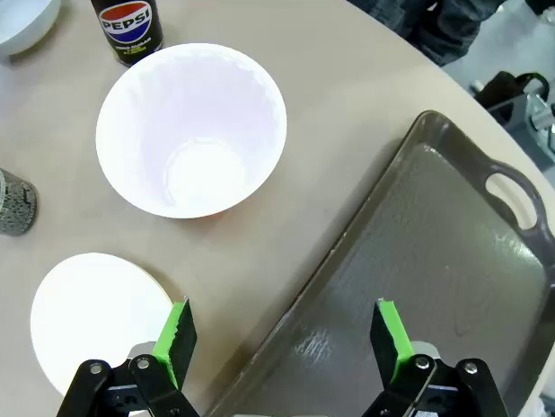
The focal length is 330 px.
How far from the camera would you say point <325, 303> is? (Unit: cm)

The depth is 24.5 cm.

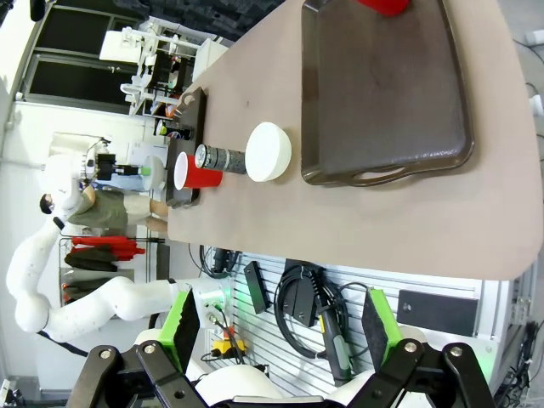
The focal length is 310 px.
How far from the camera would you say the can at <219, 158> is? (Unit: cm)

The depth is 64.7 cm.

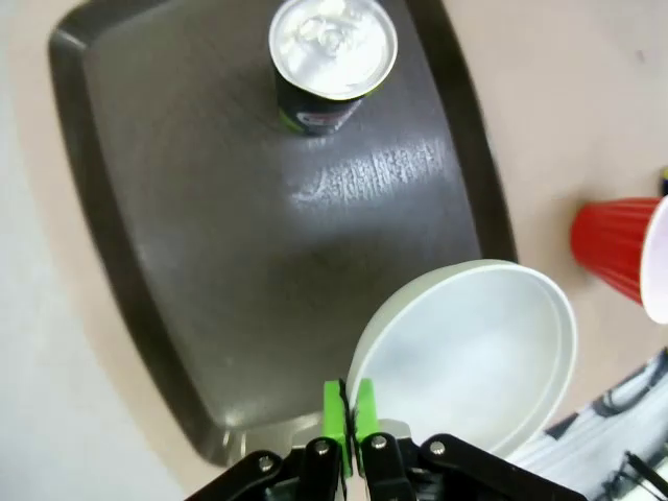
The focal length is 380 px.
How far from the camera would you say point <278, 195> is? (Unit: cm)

The depth is 25.0 cm.

